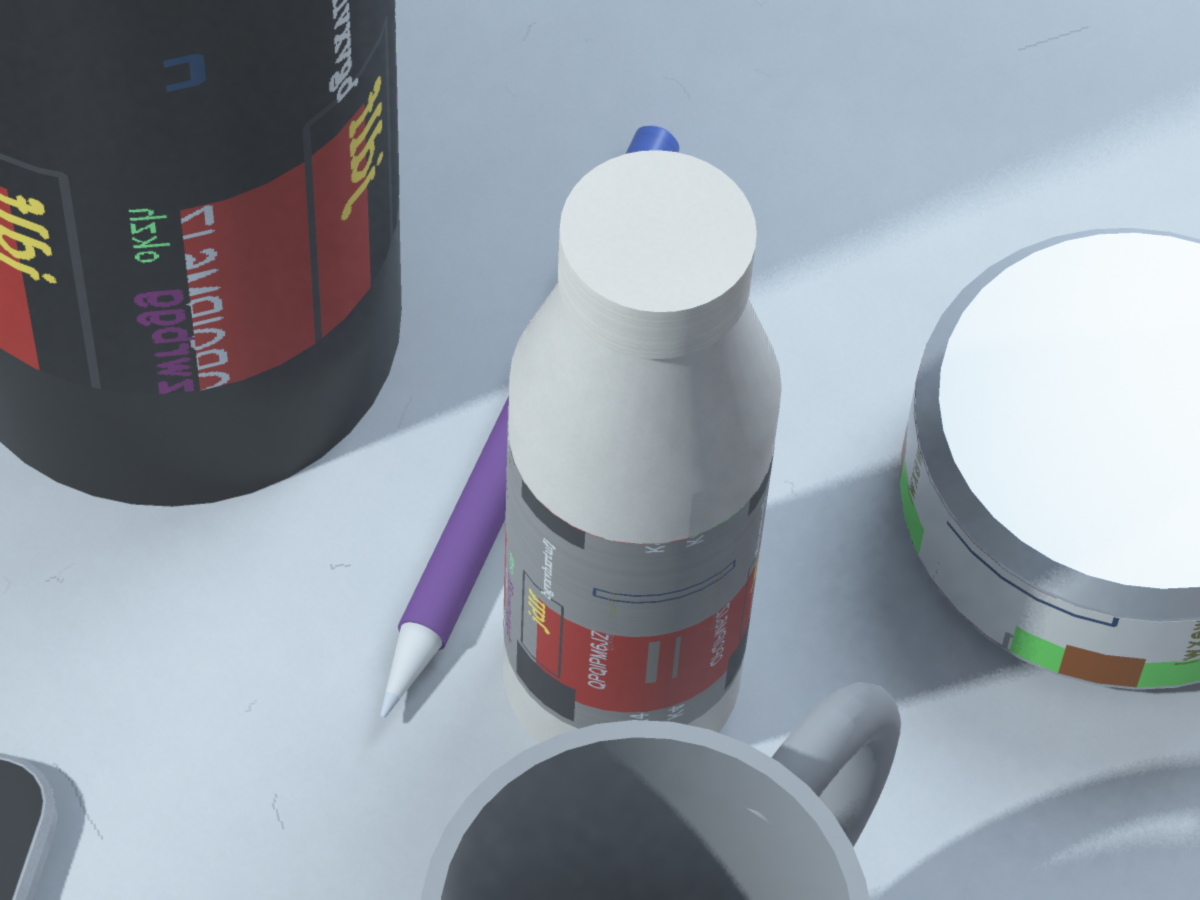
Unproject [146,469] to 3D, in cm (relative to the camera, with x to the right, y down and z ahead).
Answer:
(-8.5, 0.4, 67.7)

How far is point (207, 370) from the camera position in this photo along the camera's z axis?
65.0cm

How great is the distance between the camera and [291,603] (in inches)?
26.71

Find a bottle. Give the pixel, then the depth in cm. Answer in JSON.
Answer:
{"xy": [638, 456], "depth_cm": 57.2}

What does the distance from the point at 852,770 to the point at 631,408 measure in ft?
0.28

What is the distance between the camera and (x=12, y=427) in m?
0.68

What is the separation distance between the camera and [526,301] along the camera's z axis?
2.348ft

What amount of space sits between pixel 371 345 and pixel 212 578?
0.174ft

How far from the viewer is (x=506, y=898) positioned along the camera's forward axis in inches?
23.45

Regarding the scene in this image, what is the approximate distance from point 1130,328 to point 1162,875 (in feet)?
0.33

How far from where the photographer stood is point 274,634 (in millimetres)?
675

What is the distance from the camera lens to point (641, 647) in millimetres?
620

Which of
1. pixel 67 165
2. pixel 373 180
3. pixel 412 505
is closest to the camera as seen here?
pixel 67 165

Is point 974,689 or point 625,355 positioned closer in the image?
point 625,355

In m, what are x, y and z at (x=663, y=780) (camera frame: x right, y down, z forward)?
(0.010, 0.052, 0.576)

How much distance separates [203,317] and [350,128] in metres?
0.04

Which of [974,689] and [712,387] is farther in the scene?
[974,689]

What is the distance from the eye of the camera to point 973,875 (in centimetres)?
65.4
